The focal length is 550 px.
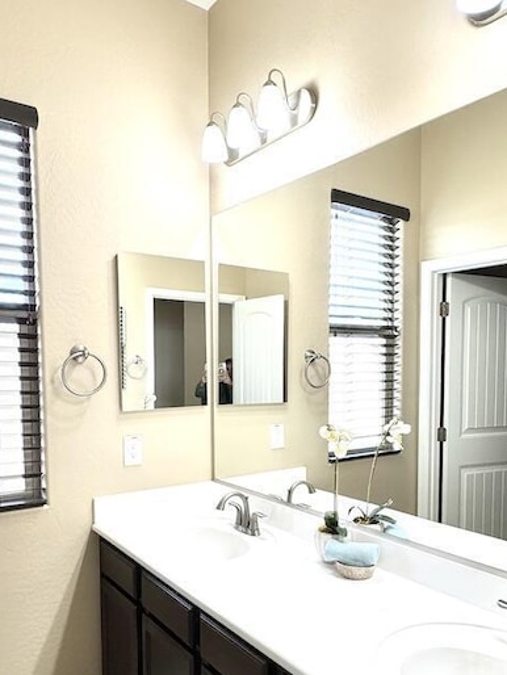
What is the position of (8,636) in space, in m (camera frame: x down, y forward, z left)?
(1.10, 1.98, 0.89)

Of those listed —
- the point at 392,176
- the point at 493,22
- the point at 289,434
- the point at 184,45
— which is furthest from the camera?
the point at 184,45

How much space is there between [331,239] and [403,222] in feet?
1.08

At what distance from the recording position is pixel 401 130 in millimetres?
1615

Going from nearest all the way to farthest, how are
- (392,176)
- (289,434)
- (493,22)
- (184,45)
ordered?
(493,22) < (392,176) < (289,434) < (184,45)

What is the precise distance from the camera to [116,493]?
2210mm

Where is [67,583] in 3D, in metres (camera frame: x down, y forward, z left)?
(0.96, 2.10, 0.72)

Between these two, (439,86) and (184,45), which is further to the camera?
(184,45)

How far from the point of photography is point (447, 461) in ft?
4.74

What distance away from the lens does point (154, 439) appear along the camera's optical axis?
2.31 metres

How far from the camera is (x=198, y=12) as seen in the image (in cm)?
253

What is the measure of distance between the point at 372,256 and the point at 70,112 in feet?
4.19

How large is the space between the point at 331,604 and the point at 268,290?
1229mm

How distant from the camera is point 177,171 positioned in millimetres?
2435

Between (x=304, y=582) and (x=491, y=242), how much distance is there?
1.05 meters

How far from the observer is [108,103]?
2.28m

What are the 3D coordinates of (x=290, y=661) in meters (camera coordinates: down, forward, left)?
(0.68, 1.09, -0.08)

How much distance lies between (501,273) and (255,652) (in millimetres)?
1083

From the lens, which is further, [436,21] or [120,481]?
[120,481]

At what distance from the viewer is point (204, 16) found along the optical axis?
2538mm

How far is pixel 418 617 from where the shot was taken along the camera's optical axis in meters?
1.24

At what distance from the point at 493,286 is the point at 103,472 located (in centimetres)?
159

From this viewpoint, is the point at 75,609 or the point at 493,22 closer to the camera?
the point at 493,22
